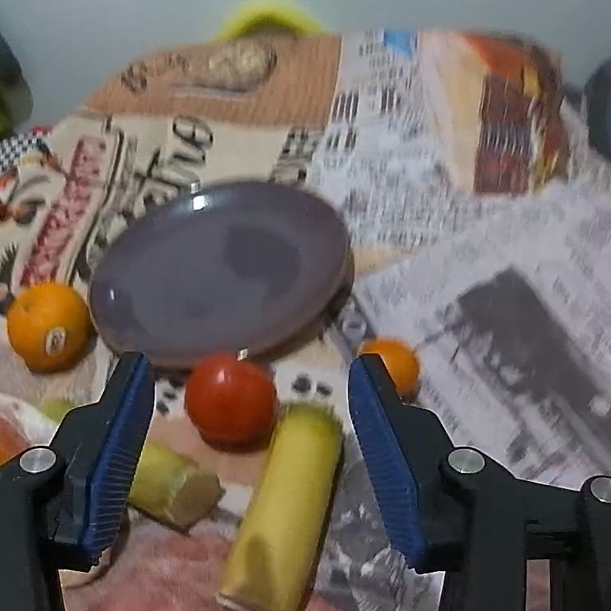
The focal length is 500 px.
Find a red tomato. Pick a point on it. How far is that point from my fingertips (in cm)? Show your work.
Where the fingertips would meet: pixel (251, 383), depth ≈ 12.9 cm
Red tomato: pixel (228, 393), depth ≈ 23.8 cm
Forward = object depth − fingertip depth = 23.8 − 12.9 = 10.9 cm
Right of the fingertips ≈ -1.0 cm
Down from the fingertips ≈ 3.6 cm
Total distance = √(forward² + right² + down²) = √(10.9² + (-1.0)² + 3.6²) = 11.5 cm
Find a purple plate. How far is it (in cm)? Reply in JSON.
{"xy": [232, 267], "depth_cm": 36.7}
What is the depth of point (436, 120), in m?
0.470
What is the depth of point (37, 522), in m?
0.061
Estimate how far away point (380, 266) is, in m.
0.343
